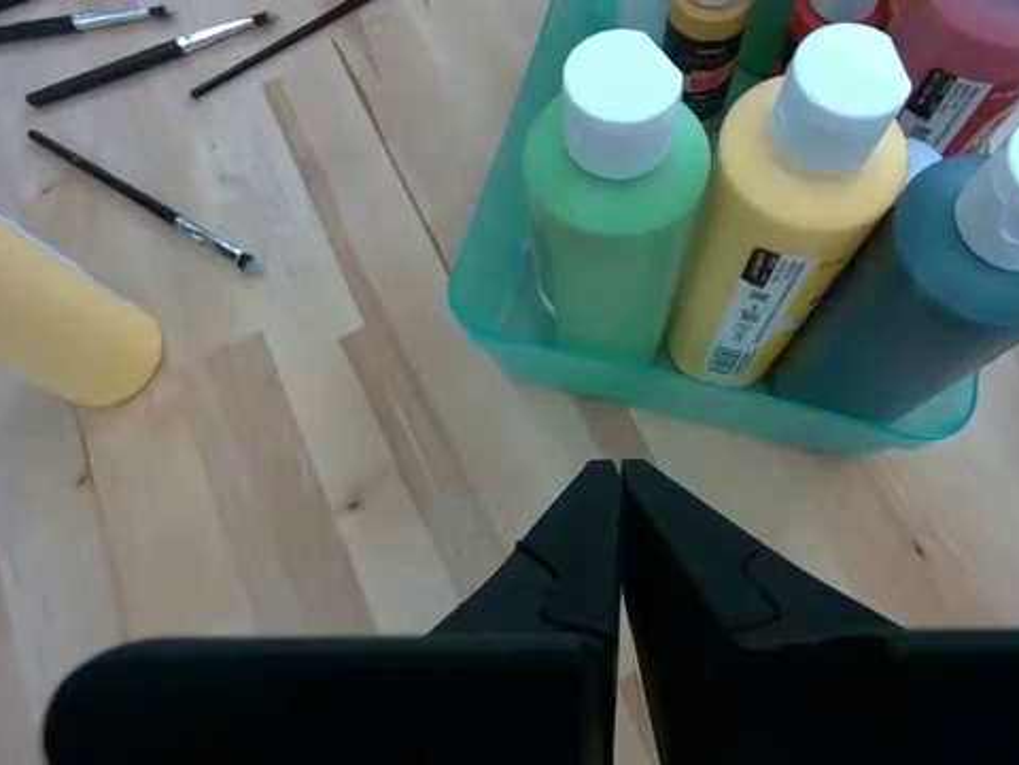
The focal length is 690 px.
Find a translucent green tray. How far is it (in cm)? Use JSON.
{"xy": [495, 296], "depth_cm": 30.0}
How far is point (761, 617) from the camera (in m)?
0.061
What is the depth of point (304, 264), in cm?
32.5
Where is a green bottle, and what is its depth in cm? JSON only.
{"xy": [618, 147], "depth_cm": 15.7}
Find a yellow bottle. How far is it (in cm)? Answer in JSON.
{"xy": [812, 156], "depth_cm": 16.3}
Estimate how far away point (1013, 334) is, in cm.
16.7
